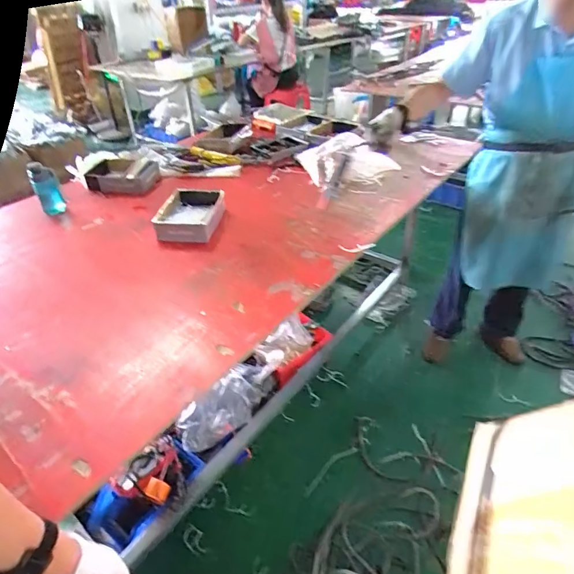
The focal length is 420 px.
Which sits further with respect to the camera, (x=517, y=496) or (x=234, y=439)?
(x=234, y=439)

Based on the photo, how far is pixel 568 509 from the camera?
416 millimetres

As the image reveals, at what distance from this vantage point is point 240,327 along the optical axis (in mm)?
1038

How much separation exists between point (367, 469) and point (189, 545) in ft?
2.144

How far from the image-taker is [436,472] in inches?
58.29

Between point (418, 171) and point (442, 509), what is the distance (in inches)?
48.51

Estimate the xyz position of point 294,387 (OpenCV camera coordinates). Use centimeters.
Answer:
(3.1, 43.0, 180.7)

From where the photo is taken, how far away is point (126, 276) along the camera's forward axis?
1.247 metres

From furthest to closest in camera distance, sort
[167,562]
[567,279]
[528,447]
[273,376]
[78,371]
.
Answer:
[567,279], [273,376], [167,562], [78,371], [528,447]

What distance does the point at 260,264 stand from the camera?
1.215 meters

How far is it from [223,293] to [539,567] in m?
0.865

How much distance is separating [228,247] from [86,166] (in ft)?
2.824

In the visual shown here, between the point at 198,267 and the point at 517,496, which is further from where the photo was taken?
the point at 198,267

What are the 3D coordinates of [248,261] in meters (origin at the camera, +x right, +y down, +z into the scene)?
(-0.111, -0.074, 1.224)

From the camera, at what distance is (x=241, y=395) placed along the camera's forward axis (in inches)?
63.59

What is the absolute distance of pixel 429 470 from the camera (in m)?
1.493

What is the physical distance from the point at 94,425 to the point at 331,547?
898 millimetres

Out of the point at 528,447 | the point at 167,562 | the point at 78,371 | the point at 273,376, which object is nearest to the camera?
the point at 528,447

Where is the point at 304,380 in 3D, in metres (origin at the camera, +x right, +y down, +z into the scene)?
(0.076, 0.403, 1.834)

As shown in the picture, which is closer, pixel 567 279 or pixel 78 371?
pixel 78 371

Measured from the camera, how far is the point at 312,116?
83.45 inches

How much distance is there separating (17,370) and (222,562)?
87.5 centimetres

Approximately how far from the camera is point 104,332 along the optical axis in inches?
40.56
